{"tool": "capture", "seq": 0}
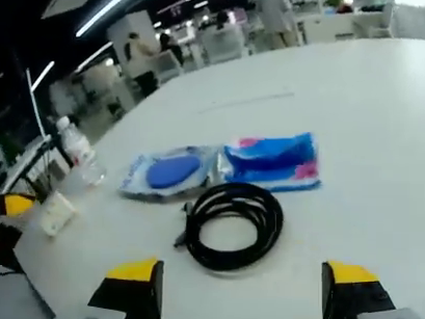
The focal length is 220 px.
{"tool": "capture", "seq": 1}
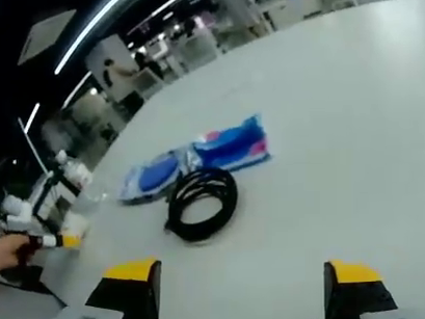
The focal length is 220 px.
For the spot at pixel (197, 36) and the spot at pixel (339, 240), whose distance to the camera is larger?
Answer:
The spot at pixel (197, 36) is farther.
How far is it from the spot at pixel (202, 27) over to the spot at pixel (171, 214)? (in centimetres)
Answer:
Just about 303 cm.
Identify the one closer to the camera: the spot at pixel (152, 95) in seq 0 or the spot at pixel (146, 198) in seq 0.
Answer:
I'd say the spot at pixel (146, 198) in seq 0.
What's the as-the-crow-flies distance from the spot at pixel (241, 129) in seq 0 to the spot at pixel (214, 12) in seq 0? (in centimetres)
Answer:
Best guess: 316 cm.
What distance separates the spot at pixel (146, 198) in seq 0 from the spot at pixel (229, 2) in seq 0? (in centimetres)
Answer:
I'd say 330 cm.
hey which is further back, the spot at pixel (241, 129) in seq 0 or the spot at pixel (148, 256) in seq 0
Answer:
The spot at pixel (241, 129) in seq 0 is the more distant one.
